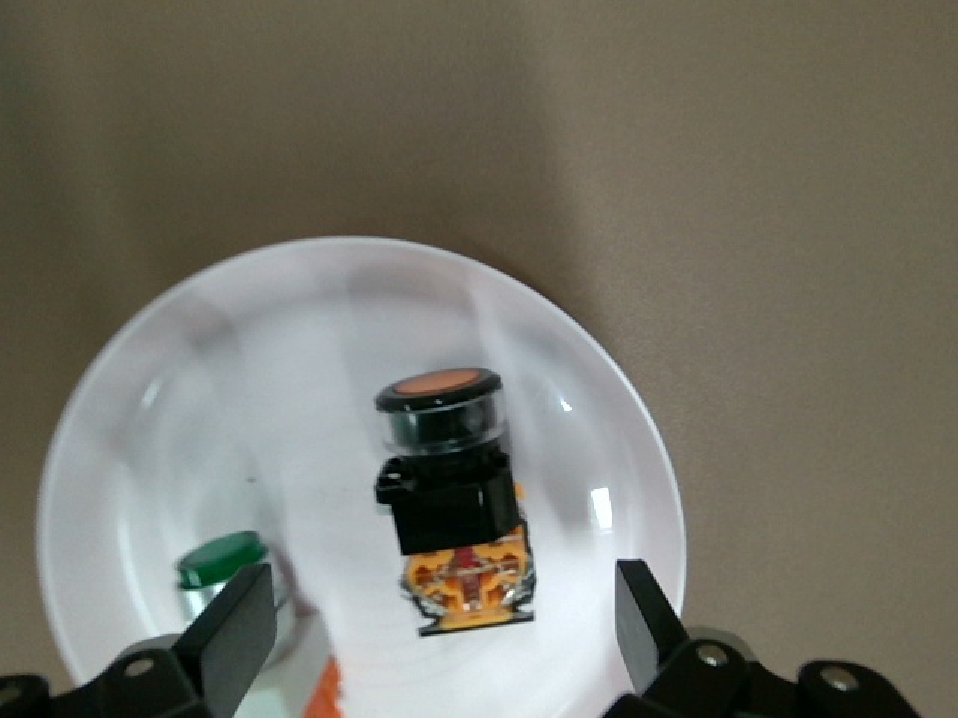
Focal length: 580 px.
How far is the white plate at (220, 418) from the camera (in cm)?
16.3
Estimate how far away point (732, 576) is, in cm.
18.0
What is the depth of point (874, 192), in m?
0.164
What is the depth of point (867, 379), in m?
0.171
